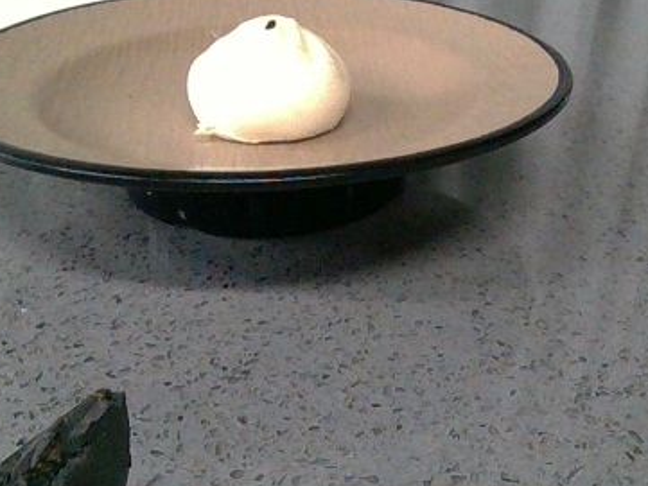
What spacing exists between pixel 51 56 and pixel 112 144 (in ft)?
0.180

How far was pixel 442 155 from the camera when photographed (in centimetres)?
19.4

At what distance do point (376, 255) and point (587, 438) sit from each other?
0.096m

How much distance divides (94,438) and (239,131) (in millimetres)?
171

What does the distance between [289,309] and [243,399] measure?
1.56 inches

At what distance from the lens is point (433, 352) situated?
0.192m

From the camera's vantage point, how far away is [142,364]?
190mm

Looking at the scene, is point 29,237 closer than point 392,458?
No

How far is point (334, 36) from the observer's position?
0.340m

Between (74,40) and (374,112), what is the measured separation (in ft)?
0.426

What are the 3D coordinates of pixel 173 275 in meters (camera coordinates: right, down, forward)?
(-0.048, 0.010, 0.229)

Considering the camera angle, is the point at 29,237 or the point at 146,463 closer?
the point at 146,463

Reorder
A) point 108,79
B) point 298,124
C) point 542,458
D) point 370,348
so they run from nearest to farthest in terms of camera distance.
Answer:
point 542,458 → point 370,348 → point 298,124 → point 108,79

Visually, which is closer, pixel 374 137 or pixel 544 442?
pixel 544 442

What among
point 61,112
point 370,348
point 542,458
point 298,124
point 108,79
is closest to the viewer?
point 542,458

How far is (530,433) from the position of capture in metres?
0.166

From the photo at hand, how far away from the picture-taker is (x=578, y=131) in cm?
33.2

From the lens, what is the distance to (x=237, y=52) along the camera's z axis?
0.242 m

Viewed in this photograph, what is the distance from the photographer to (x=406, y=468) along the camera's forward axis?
157mm

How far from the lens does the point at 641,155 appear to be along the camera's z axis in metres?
0.309

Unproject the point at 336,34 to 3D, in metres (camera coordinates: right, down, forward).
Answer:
(0.006, -0.099, 0.340)

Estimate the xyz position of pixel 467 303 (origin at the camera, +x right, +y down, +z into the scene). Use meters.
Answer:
(0.043, 0.018, 0.213)

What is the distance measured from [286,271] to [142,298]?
45 millimetres
